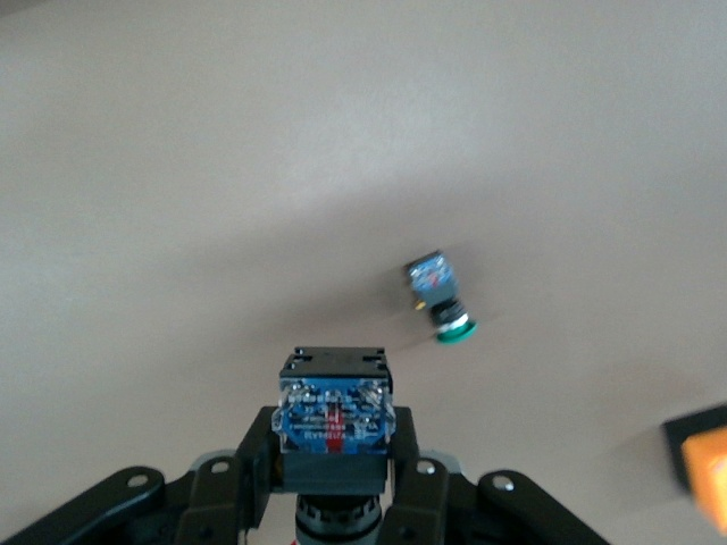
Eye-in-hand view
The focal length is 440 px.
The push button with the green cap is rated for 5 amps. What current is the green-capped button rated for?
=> The green-capped button is rated for 5 amps.
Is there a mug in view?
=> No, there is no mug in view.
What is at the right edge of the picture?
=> It is an orange and black block-shaped object, partly cut off.
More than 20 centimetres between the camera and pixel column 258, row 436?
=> Nope
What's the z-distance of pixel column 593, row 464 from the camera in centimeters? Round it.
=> ~44 centimetres
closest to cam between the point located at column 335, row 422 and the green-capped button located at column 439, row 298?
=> The point located at column 335, row 422
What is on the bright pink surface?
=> The surface is grey, not pink.
